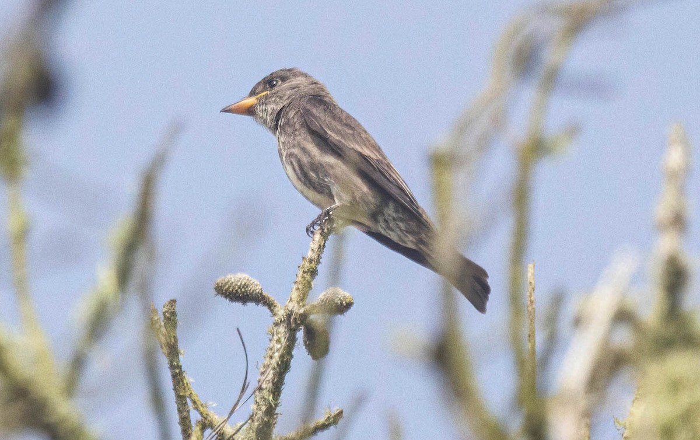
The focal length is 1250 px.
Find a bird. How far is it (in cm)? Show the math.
Pixel: (351, 175)
Edges: (255, 84), (483, 306)
Apparent span = √((483 − 255)² + (306 − 84)²) = 318 px
True span ≈ 16.5 cm
Distance from the camera = focal length × true span ÷ apparent span = 1250 × 16.5 ÷ 318 = 64.9 cm
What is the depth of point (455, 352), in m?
0.279
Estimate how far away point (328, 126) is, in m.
0.670
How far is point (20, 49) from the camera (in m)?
0.281
